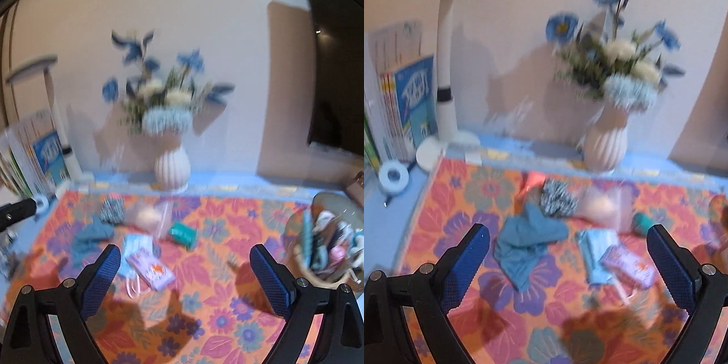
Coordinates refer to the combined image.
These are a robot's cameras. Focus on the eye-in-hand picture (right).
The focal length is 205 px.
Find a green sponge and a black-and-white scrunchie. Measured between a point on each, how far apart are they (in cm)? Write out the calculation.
Green sponge: at (643, 223), depth ≈ 30.5 cm
Black-and-white scrunchie: at (557, 201), depth ≈ 30.4 cm
Difference across the image ≈ 14.4 cm
Depth difference = 30.5 − 30.4 = 0.1 cm
Straight-line distance = √(difference across the image² + depth difference²) = √(14.4² + 0.1²) = 14.4 cm
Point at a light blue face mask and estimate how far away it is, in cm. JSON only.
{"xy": [595, 253], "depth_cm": 27.6}
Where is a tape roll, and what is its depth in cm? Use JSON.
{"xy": [393, 176], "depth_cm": 28.7}
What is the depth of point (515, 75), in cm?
40.5
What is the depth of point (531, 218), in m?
0.29
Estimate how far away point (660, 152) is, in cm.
55.7
